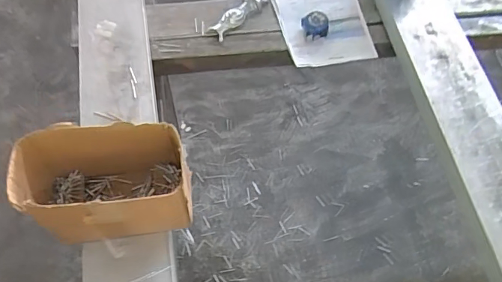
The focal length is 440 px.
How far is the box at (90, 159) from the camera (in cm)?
72.7
